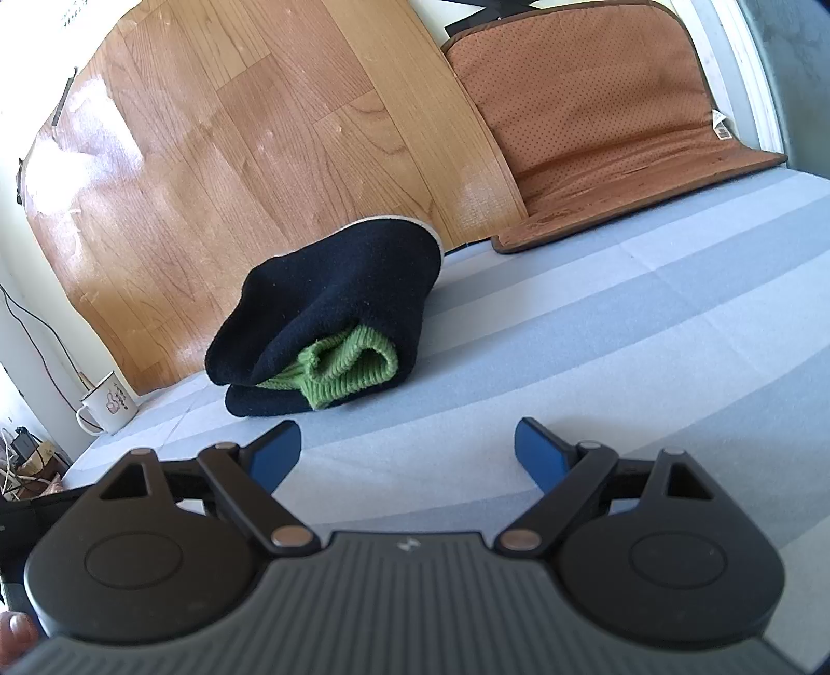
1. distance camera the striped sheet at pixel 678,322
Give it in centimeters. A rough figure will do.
about 18 centimeters
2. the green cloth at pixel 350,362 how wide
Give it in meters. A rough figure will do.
about 0.04 meters
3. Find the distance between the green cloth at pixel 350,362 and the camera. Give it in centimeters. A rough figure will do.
about 24 centimeters
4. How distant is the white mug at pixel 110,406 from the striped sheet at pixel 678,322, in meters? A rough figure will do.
about 0.78 meters
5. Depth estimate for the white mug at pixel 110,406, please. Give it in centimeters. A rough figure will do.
about 54 centimeters
